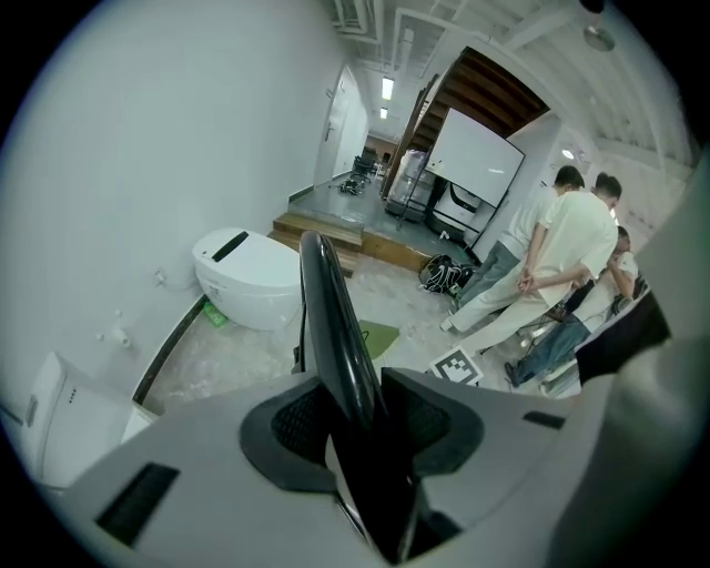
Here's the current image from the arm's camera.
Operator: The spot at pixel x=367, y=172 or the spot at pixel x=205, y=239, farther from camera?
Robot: the spot at pixel x=367, y=172
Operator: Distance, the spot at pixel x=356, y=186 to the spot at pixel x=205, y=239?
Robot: 3.15 metres
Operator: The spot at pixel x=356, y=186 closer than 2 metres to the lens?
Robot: no
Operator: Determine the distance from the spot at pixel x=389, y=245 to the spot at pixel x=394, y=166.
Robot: 2.32 metres
